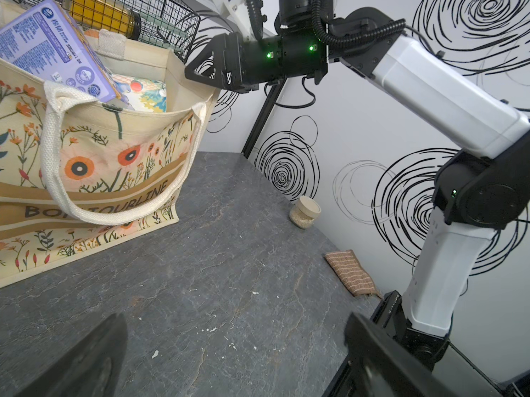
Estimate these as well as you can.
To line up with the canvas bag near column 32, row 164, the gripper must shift left.
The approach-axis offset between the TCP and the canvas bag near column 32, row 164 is 17.9 cm.
